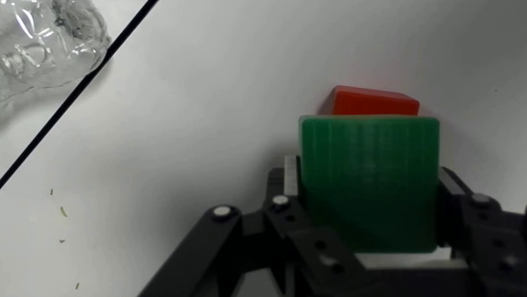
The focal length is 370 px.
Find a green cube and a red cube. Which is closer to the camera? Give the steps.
Green cube: at (369, 198), depth ≈ 14.0 cm
Red cube: at (375, 101), depth ≈ 22.2 cm
Comparison: 14.0 < 22.2
Closer to the camera: green cube
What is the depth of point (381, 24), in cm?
25.9
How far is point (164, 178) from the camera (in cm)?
30.3
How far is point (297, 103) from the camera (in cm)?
27.8
